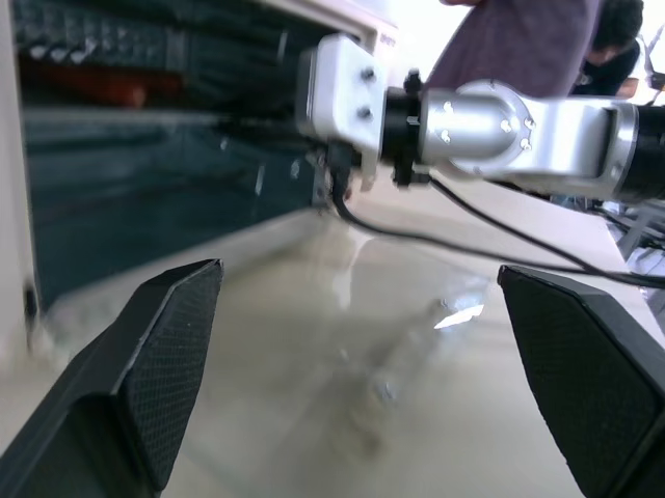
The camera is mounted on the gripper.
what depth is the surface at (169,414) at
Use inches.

2.7 inches

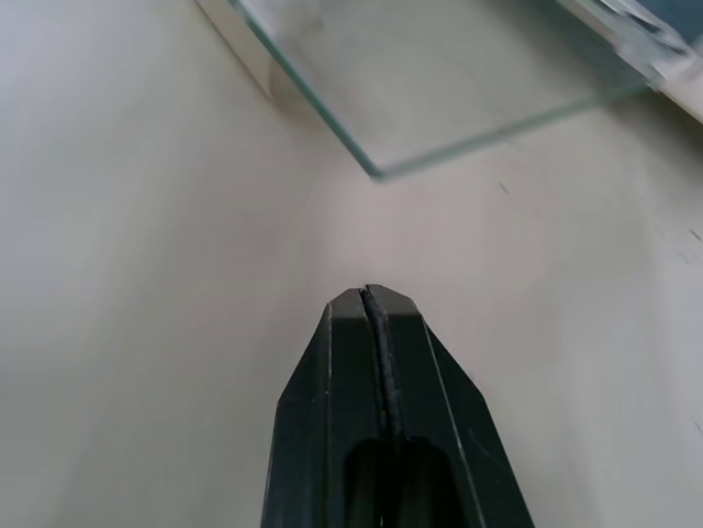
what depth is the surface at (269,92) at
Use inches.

5.4 inches

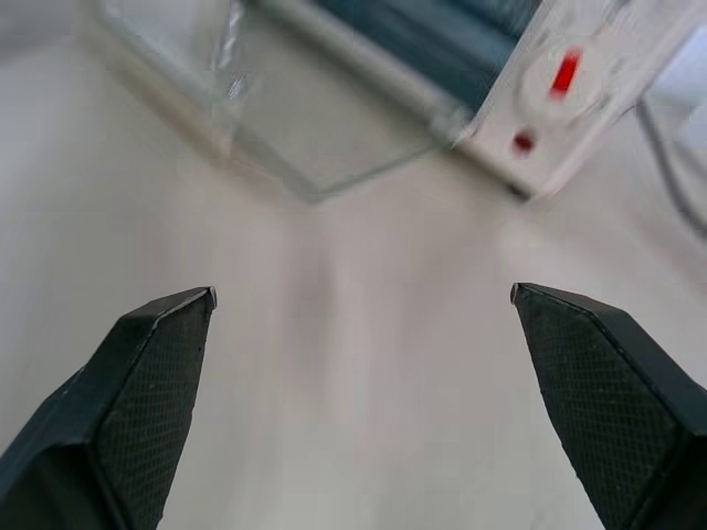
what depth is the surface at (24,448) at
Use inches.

2.1 inches

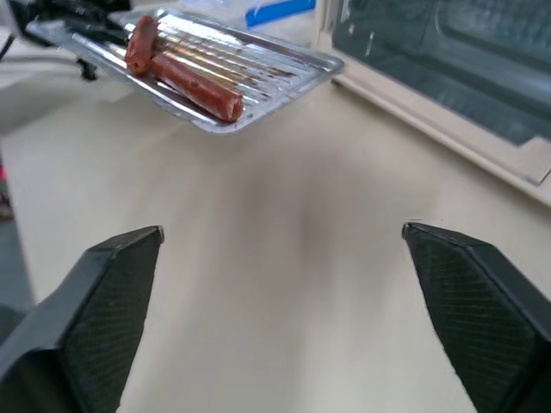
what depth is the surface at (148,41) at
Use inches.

9.9 inches

